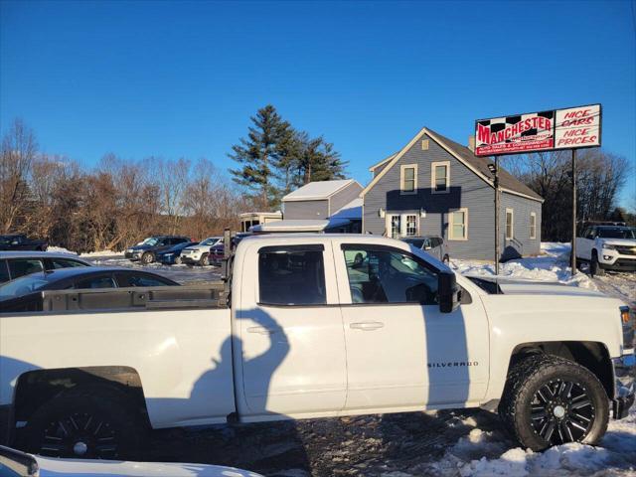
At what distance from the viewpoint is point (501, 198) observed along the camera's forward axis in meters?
26.2

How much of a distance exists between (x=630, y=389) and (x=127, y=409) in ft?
14.3

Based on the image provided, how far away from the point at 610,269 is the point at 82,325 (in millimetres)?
17950

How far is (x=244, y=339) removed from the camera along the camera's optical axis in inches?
134

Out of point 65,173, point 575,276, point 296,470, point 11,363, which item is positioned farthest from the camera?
point 65,173

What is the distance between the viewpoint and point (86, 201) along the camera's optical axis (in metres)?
38.3

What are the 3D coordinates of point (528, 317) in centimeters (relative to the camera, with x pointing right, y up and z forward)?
(181, -68, 381)

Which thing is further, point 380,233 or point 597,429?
point 380,233

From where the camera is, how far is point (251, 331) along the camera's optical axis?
341 cm

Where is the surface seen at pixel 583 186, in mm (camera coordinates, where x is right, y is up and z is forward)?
(32013, 6283, 53188)

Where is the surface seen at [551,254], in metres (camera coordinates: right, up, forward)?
(15.86, -1.12, 30.06)

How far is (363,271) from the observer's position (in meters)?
4.07

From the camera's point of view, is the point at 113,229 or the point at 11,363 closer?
the point at 11,363

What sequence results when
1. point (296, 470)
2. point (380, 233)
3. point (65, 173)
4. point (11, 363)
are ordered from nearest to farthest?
point (11, 363) → point (296, 470) → point (380, 233) → point (65, 173)

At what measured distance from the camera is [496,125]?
2023 cm

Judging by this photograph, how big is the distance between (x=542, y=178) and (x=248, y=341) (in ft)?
177

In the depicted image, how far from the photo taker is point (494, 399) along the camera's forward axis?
380cm

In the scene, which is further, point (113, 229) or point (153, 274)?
point (113, 229)

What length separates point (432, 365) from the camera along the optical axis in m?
3.66

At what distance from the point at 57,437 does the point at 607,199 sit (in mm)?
63805

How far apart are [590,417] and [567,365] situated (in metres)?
0.52

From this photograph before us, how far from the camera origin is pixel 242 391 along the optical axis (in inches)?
134

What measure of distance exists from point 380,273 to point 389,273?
10 cm
